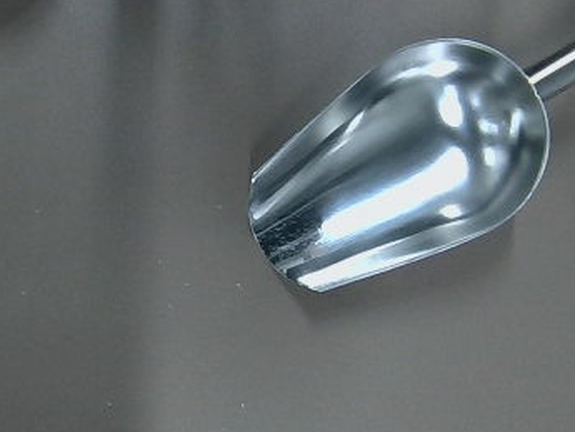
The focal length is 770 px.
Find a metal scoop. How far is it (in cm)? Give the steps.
Position in the image: (427, 152)
Edges: (457, 41), (524, 202)
Span in the image = sqrt((524 - 457)**2 + (202 - 41)**2) = 174 px
Real span ~ 8.5 cm
Distance = focal length * real span / span in the image = 770 * 8.5 / 174 = 37.6 cm
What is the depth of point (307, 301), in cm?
40.6
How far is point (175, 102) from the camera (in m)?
0.417
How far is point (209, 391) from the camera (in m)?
0.405
